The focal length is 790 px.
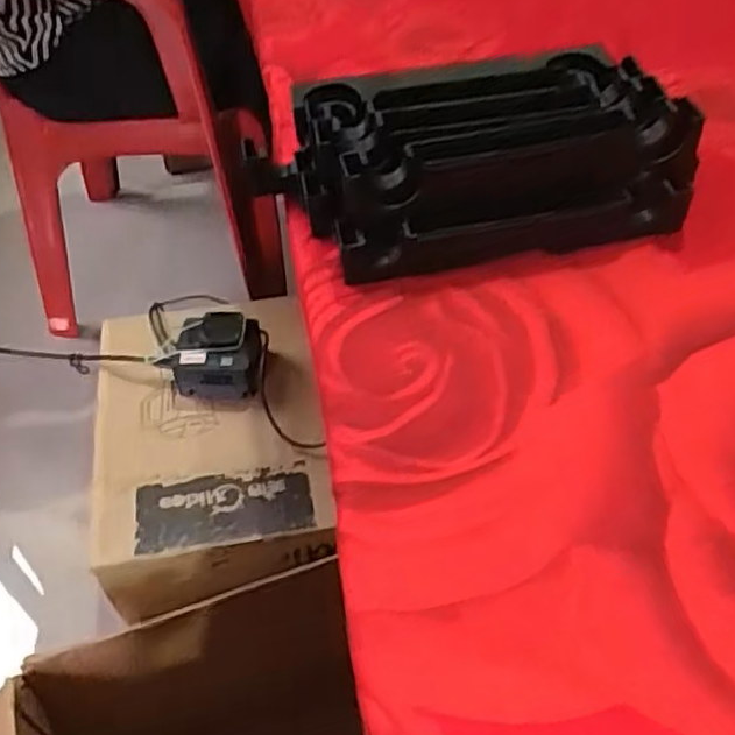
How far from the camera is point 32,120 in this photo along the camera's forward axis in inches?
38.58

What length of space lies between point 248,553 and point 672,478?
0.46 meters

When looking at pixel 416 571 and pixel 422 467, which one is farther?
pixel 422 467

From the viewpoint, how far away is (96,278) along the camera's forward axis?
1.49 metres

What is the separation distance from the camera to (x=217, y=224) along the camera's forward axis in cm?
143.7

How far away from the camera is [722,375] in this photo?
39.4 cm

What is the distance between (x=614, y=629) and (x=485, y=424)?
0.11 m

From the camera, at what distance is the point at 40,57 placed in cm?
91.2

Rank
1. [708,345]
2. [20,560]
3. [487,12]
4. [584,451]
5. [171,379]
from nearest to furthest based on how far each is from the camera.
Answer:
1. [584,451]
2. [708,345]
3. [487,12]
4. [171,379]
5. [20,560]

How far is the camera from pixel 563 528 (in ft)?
1.11

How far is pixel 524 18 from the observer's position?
707 millimetres

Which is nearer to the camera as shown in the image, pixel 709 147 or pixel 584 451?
pixel 584 451

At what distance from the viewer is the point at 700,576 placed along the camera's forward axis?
1.052ft

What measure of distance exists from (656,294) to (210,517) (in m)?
0.45

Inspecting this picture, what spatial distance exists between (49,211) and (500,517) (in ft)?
3.15

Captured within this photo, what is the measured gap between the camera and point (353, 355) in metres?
0.41

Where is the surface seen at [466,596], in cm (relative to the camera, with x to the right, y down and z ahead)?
(4.0, 9.4, 32.1)

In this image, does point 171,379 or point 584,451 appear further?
point 171,379

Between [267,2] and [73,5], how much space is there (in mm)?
254

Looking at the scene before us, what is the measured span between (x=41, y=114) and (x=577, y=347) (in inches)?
32.31

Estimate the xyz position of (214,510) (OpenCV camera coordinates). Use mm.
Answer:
(-141, 133, 733)

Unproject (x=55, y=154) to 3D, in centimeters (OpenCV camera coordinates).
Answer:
(-40.1, -27.3, 102.9)

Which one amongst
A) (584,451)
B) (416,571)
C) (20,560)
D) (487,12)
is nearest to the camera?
(416,571)
